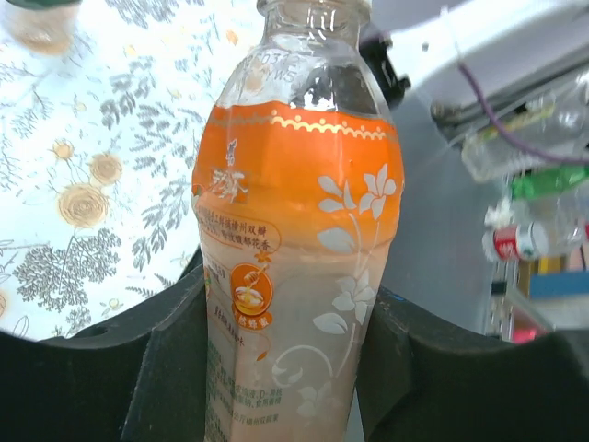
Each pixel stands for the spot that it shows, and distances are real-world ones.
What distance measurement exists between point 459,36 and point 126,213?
0.369 metres

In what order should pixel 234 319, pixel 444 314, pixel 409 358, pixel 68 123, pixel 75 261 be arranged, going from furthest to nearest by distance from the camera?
pixel 444 314
pixel 68 123
pixel 75 261
pixel 234 319
pixel 409 358

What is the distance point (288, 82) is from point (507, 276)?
746mm

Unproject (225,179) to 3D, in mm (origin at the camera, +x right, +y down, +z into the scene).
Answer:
(-15, -11, 89)

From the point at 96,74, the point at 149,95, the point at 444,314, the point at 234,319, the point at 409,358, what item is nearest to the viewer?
the point at 409,358

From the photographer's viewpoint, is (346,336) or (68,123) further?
(68,123)

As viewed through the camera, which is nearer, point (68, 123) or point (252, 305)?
point (252, 305)

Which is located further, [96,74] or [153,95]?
[153,95]

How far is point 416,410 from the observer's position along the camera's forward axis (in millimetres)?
69

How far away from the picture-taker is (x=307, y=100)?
0.083m

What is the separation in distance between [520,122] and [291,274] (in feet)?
2.325

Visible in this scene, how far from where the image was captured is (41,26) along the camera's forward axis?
314mm

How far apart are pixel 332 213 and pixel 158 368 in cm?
4.8

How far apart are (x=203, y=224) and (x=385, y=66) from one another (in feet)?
1.131

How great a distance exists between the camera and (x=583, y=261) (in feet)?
6.222

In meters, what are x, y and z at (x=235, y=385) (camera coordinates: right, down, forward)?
(-0.014, 0.045, 0.100)

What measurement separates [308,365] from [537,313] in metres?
0.774

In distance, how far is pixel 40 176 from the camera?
30.7 cm

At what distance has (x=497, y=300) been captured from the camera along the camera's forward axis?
0.657 m

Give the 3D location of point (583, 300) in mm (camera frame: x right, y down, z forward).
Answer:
(1560, 401, 1875)

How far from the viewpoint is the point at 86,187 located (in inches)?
12.81

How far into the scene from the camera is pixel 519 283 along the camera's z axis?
130.9cm

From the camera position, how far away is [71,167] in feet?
1.057
